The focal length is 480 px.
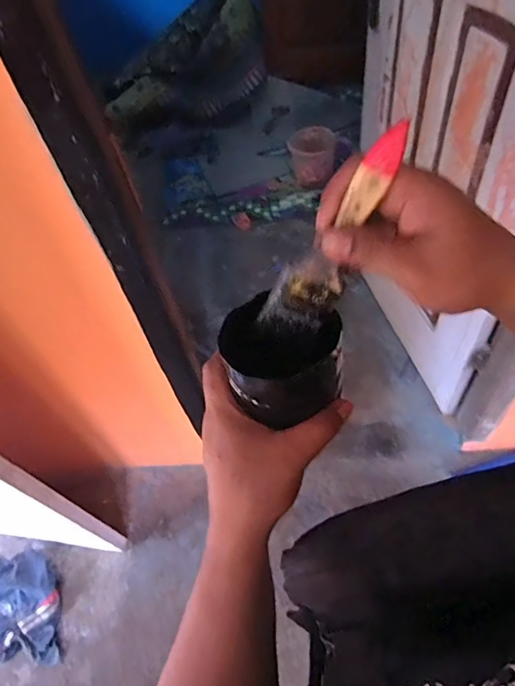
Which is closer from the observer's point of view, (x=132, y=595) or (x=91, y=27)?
(x=132, y=595)

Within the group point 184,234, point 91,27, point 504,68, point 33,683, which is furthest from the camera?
point 91,27

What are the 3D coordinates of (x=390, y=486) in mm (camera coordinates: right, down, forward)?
(391, 423, 1404)

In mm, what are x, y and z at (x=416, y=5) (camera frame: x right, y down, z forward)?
(328, -695, 982)

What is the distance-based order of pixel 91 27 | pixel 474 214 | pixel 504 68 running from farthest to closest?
pixel 91 27 > pixel 504 68 > pixel 474 214

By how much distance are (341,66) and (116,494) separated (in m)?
2.170

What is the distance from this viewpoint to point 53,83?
1.820 feet

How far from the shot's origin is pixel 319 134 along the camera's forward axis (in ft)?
6.922

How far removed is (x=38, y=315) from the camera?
0.909m

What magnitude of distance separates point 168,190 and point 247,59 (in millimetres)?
808

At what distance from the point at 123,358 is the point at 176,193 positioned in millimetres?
1431

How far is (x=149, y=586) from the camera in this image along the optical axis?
1305 mm

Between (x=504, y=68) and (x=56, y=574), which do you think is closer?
(x=504, y=68)

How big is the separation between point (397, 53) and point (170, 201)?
1.342 metres

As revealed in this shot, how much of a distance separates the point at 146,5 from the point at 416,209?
2593 mm

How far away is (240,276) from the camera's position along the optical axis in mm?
1840

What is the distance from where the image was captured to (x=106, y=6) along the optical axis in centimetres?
223.6

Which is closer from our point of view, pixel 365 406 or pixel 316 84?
pixel 365 406

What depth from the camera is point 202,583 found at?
33.2cm

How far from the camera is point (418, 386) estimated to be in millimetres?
1511

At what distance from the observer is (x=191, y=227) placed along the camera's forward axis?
207.5 centimetres

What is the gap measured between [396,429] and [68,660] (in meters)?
1.088

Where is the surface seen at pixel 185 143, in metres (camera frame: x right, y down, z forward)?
(-0.352, -0.971, 2.320)
